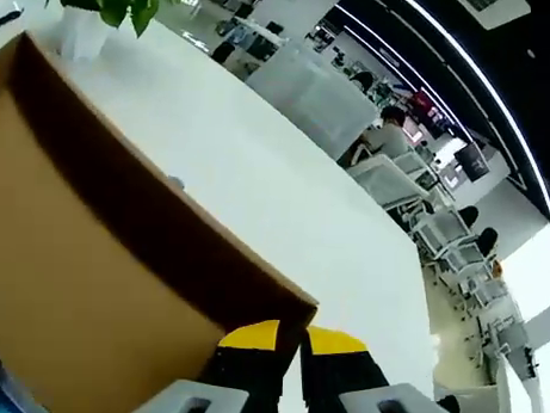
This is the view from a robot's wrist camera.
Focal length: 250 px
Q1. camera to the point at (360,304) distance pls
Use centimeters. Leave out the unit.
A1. 44.7

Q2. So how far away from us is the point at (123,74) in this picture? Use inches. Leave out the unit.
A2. 17.4

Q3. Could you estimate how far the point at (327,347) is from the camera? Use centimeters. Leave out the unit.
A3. 8.3

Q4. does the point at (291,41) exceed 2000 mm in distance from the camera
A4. no

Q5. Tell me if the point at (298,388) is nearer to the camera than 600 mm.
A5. yes

